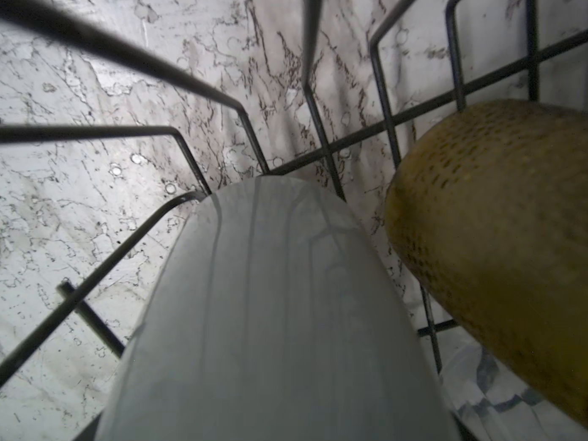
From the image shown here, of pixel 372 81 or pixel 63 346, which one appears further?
pixel 63 346

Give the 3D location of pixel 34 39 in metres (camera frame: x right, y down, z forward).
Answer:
(-0.106, -0.069, 0.108)

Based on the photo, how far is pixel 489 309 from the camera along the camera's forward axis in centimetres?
7.4

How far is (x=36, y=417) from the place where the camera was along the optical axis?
0.209m

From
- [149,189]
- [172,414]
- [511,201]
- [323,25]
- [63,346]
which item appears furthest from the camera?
[63,346]

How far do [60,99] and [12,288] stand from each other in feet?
0.387

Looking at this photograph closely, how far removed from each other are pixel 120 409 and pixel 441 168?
101 millimetres

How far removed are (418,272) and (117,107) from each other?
13.8 cm

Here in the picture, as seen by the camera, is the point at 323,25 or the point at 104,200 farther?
the point at 104,200

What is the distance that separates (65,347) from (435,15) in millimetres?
270

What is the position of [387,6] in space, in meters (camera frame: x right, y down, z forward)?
(0.036, -0.078, 0.115)

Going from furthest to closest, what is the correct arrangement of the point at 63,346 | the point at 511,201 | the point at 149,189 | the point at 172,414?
the point at 63,346
the point at 149,189
the point at 511,201
the point at 172,414

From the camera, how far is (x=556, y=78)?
13.1cm

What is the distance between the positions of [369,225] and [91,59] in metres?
0.148

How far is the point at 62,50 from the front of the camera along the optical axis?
110 mm

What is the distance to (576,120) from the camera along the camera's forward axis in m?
0.078

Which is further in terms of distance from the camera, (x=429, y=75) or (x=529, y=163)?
(x=429, y=75)

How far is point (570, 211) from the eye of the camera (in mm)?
63

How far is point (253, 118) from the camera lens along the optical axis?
5.03 inches

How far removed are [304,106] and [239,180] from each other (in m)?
0.045

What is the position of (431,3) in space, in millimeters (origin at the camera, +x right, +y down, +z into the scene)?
(53, -79, 115)

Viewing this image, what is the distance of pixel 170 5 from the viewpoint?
0.108 meters

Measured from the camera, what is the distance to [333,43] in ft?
0.388
